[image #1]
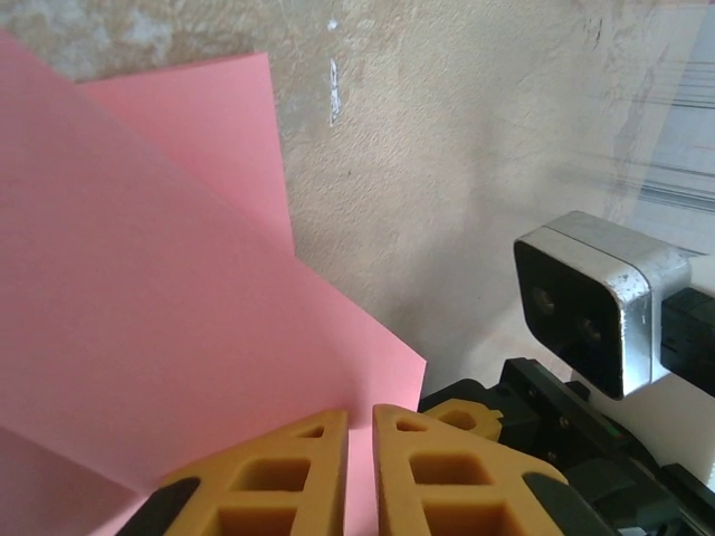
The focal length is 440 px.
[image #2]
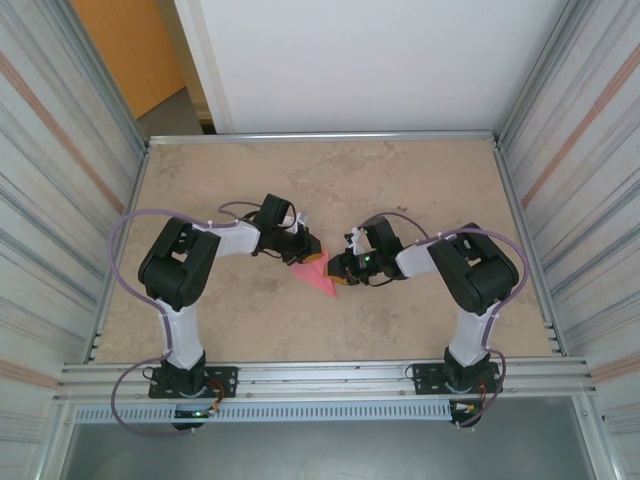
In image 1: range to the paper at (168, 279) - 6.5 centimetres.
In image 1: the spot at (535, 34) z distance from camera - 15.1 centimetres.
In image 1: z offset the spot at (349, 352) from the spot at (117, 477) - 3.3 centimetres.
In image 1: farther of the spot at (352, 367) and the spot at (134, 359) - The spot at (352, 367).
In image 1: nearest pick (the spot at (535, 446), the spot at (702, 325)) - The spot at (702, 325).
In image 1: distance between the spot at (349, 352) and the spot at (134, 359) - 4.6 centimetres.
